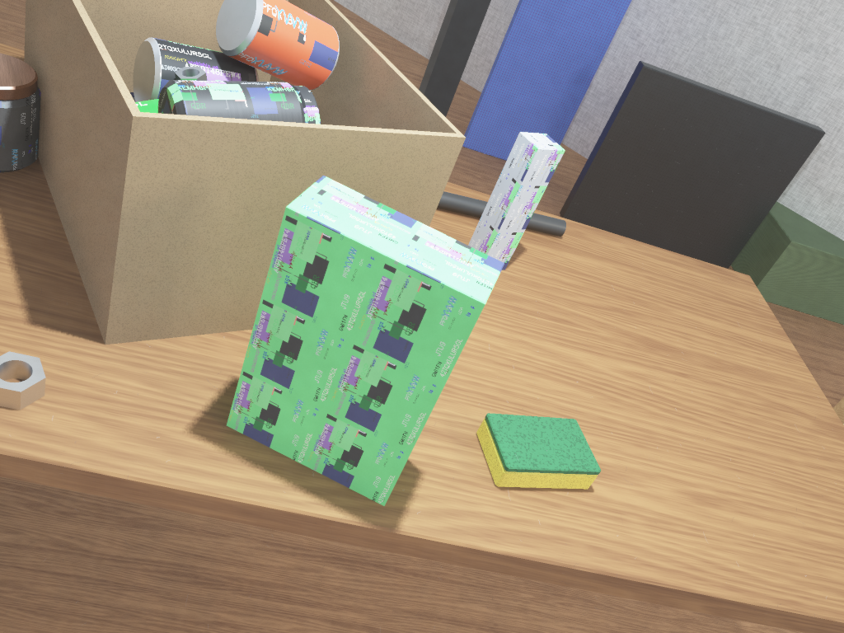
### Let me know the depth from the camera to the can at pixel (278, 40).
75 cm.

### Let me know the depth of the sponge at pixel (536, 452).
69 cm.

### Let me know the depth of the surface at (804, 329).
337 cm.

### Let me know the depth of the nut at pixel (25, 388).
57 cm.

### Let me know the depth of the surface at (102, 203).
62 cm.

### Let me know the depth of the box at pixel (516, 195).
89 cm.

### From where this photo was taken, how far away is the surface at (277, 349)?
57 cm.

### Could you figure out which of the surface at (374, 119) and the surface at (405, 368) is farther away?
The surface at (374, 119).

